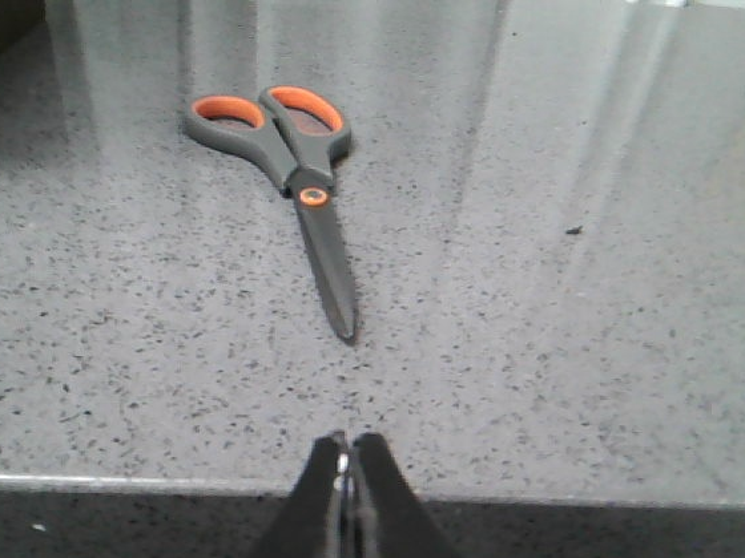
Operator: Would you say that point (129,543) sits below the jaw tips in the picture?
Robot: Yes.
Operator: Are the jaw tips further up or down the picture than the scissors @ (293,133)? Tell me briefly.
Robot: The jaw tips are further down in the picture.
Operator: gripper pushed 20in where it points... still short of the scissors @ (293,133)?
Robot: no
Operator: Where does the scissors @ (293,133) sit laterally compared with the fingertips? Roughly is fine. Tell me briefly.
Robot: The lateral offset of the scissors @ (293,133) from the gripper fingertips is 1in to the left.
